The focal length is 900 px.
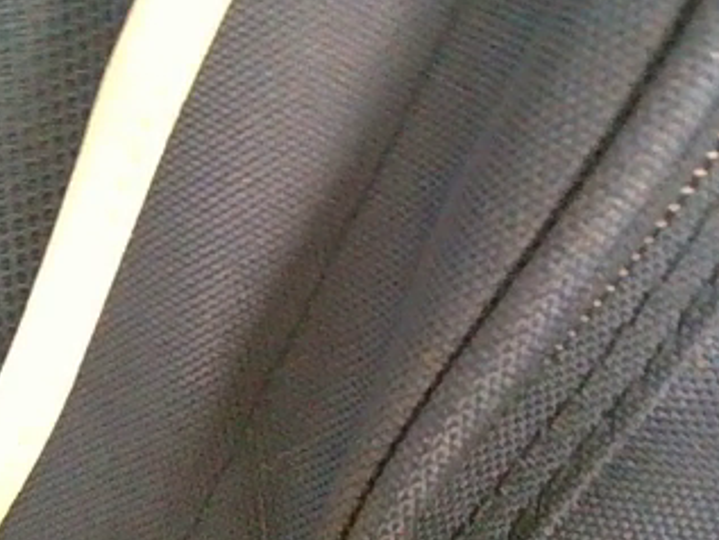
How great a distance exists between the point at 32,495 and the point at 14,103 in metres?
0.052

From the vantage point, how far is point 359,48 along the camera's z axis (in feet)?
0.360

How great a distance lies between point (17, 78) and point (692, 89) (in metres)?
0.083

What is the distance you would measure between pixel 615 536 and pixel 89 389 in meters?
0.067

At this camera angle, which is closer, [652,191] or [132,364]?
[652,191]

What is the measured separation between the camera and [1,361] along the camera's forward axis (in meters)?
0.116

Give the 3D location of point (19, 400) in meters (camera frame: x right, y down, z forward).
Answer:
(-0.045, 0.017, 0.116)

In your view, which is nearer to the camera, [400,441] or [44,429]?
[400,441]

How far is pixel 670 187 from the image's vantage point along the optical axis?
8.4cm

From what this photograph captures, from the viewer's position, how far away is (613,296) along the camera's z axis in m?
0.086

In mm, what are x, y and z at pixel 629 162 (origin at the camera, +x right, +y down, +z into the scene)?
(24, -10, 81)

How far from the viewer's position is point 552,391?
0.087 metres

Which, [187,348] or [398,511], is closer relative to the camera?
[398,511]

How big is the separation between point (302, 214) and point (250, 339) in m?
0.017

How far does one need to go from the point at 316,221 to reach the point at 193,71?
24mm

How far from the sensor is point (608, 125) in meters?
0.082

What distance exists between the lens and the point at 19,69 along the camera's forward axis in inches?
4.55

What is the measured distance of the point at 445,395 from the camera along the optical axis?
0.267 ft

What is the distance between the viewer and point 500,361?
0.081m

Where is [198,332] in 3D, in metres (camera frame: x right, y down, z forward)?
(-0.021, 0.008, 0.112)

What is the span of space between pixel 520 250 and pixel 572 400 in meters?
0.017
